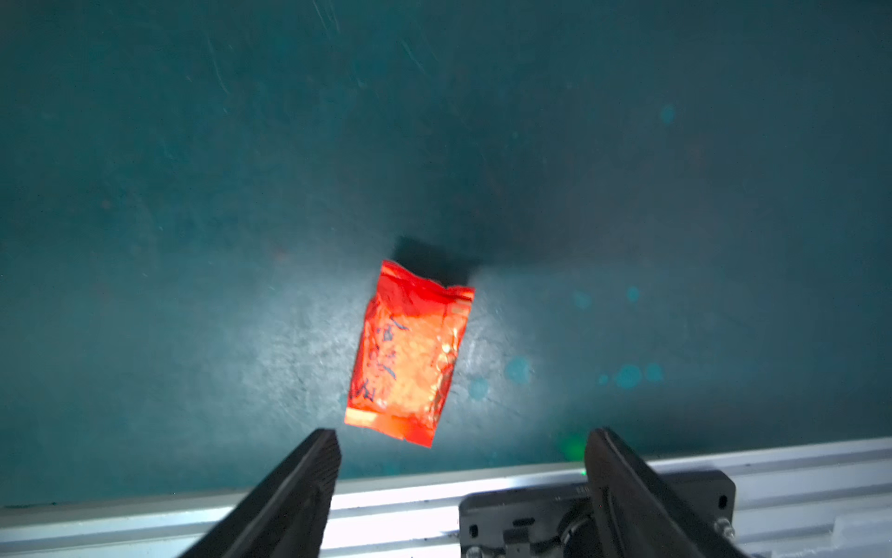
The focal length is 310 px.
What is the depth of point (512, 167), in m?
0.188
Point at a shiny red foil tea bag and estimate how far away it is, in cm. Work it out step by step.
Position in the image: (416, 312)
Opposite edges: (383, 433), (428, 279)
Span in pixels = √((428 − 383)² + (433 − 279)²) = 160 px
Real span ≈ 9.3 cm
Depth = focal length × real span ÷ span in pixels = 310 × 9.3 ÷ 160 = 18.0 cm
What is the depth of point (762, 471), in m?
0.234
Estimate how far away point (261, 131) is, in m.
0.176
